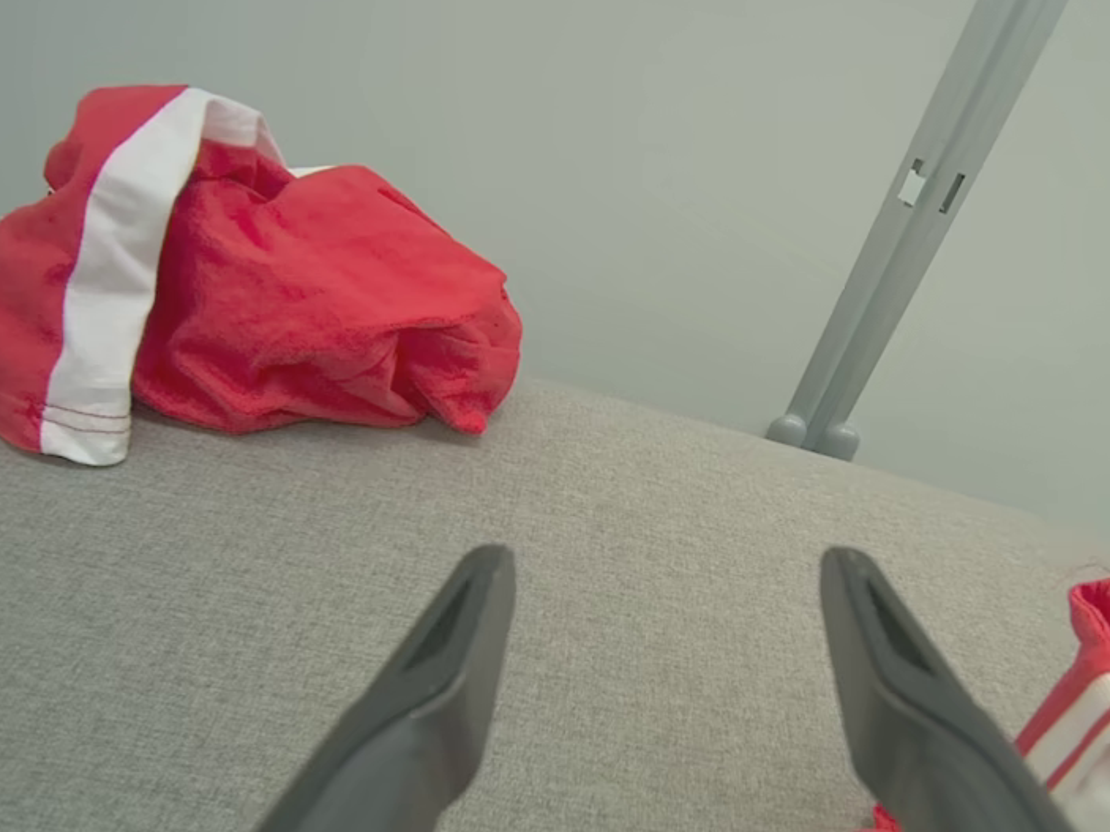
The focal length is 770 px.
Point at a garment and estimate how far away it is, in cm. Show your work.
Pixel: (239, 288)
Opposite edges: (213, 95), (243, 431)
Size in pixels = √((243 - 213)² + (431 - 95)²) = 337 px
Real size ≈ 12.3 cm
Depth = focal length × real size / size in pixels = 770 × 12.3 / 337 = 28.1 cm
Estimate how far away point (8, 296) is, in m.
0.246
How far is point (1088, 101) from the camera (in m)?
0.618
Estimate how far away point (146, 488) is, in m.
0.257
